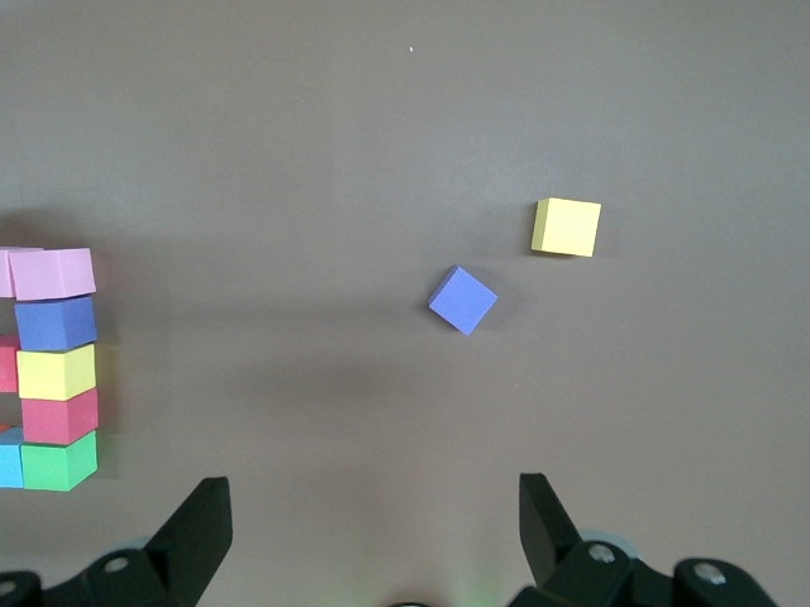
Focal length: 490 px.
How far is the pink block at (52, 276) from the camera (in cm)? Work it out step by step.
True size ≈ 5.9 cm
Opposite edges: (51, 251), (53, 299)
Apparent size = √((53 − 51)² + (299 − 251)²) = 48 px
Distance = focal length × true size ÷ apparent size = 490 × 5.9 ÷ 48 = 60.2 cm
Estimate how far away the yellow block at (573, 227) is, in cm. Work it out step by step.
True size ≈ 7.2 cm
Opposite edges: (535, 223), (597, 230)
Apparent size = √((597 − 535)² + (230 − 223)²) = 62 px
Distance = focal length × true size ÷ apparent size = 490 × 7.2 ÷ 62 = 56.9 cm
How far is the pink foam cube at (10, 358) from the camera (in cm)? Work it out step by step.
True size ≈ 7.3 cm
Opposite edges: (10, 337), (10, 392)
Apparent size = 392 − 337 = 55 px
Distance = focal length × true size ÷ apparent size = 490 × 7.3 ÷ 55 = 65.0 cm
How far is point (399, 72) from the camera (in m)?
0.605
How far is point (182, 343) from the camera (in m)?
0.670
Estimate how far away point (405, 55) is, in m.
0.602
